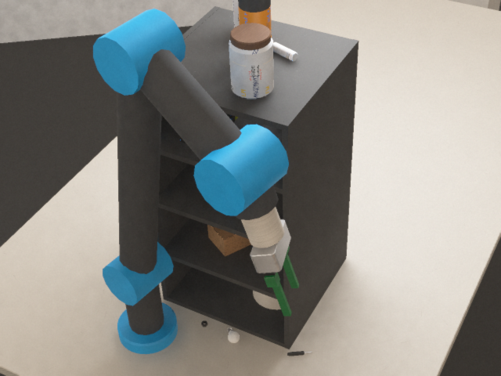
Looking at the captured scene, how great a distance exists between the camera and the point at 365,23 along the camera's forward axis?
2.926 meters

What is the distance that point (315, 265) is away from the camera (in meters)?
1.862

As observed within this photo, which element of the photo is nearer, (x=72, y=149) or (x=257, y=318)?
(x=257, y=318)

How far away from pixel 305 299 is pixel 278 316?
0.094m

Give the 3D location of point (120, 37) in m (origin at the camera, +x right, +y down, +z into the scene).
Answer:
(-0.200, -0.233, 1.310)

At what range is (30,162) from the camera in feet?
12.060

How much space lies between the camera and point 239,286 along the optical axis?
200.0cm

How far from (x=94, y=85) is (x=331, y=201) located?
252.4 centimetres

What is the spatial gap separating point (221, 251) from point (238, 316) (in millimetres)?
164

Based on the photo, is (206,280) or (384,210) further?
(384,210)

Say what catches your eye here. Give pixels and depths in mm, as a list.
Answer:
- jar [251,60]: 1477 mm

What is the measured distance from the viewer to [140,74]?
1316 mm

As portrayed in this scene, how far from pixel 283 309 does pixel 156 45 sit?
1.600 feet

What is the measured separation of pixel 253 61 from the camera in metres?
1.478

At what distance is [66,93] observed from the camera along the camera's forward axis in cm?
407.1

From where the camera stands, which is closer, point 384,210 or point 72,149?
point 384,210

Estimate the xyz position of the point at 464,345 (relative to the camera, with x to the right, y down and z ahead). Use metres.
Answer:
(0.718, 0.527, 2.847)

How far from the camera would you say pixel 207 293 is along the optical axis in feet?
6.518
